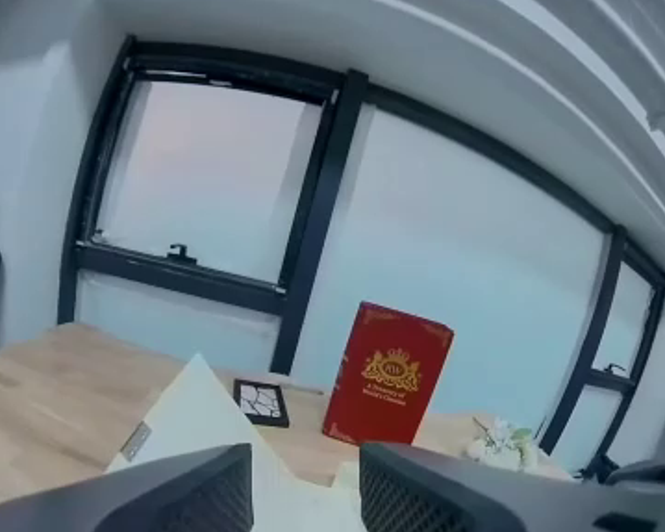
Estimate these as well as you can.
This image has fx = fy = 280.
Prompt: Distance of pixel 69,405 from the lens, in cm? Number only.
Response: 31.1

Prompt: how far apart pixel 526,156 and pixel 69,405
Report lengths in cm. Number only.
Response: 175.4

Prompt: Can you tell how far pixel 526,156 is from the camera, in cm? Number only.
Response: 117.1

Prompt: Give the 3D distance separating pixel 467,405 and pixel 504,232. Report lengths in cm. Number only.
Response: 84.1

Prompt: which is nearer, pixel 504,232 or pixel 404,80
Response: pixel 404,80

